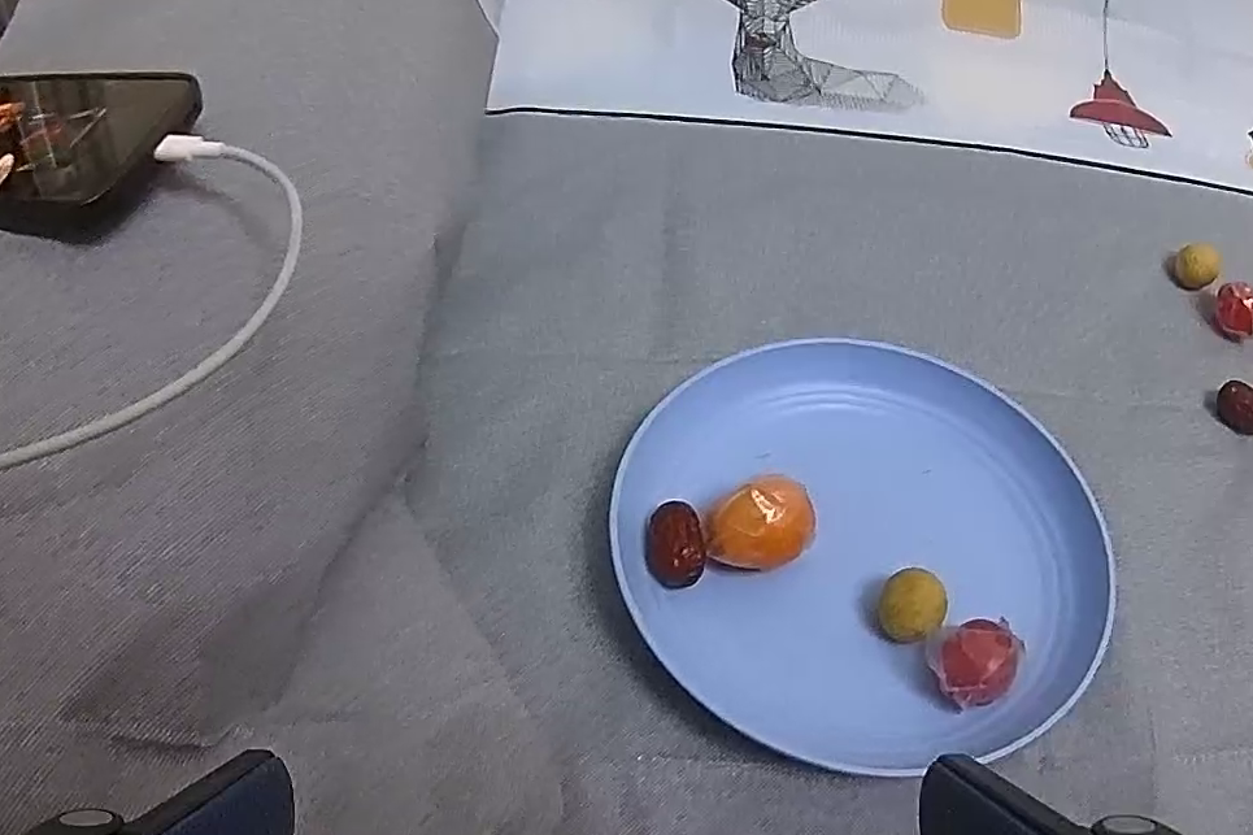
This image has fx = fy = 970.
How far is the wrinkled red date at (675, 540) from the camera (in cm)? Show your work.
Physical span: about 3.3 cm
Opposite edges: (675, 500), (675, 588)
Apparent span = 588 - 500 = 88 px
Depth = focal length * physical span / apparent span = 970 * 3.3 / 88 = 36.4 cm
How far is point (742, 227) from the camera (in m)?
0.491
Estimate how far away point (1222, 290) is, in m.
0.446
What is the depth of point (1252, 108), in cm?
56.5
